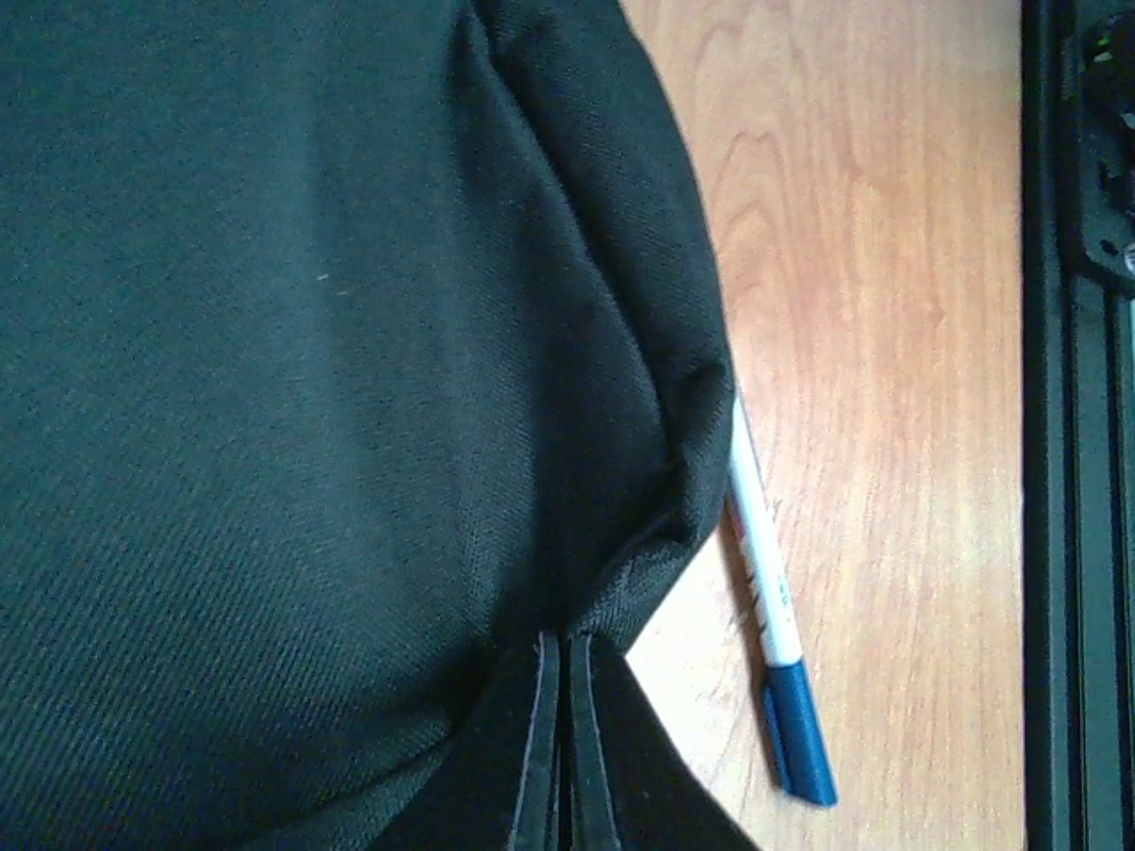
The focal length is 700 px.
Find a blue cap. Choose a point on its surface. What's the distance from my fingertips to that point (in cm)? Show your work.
Where the fingertips would meet: pixel (565, 679), depth: about 9.5 cm
Blue cap: pixel (790, 710), depth: about 19.8 cm
Ahead = object depth - fingertip depth = 19.8 - 9.5 = 10.3 cm
Right of the fingertips: about 6.5 cm
Down from the fingertips: about 4.6 cm
Straight-line distance = sqrt(ahead^2 + right^2 + down^2) = sqrt(10.3^2 + 6.5^2 + 4.6^2) = 13.0 cm
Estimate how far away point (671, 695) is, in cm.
19.3
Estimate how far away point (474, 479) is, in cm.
17.0
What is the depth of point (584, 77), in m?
0.196
